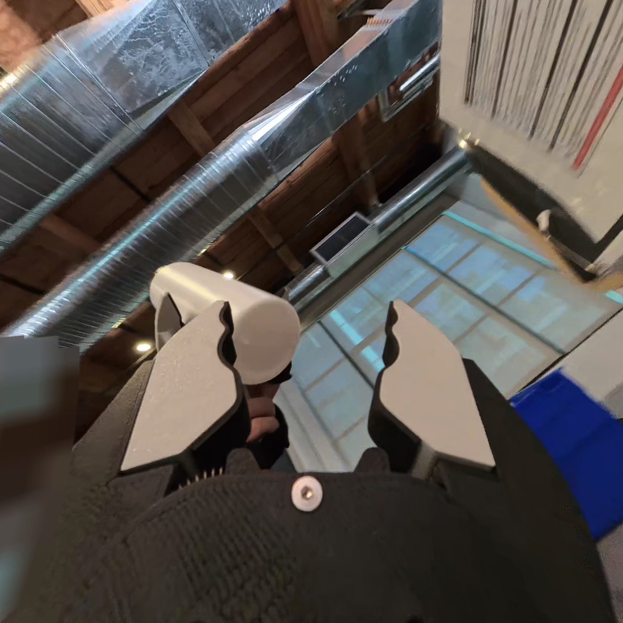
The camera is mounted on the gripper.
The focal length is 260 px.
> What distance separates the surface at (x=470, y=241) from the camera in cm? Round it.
325 centimeters
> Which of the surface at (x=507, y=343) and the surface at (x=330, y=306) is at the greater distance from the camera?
the surface at (x=330, y=306)
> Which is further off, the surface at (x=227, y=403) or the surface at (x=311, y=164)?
the surface at (x=311, y=164)
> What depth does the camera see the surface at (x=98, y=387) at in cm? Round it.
279 centimeters
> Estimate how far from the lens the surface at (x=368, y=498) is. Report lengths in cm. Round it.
5 centimeters
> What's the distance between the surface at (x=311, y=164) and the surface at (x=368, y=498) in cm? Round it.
318 centimeters
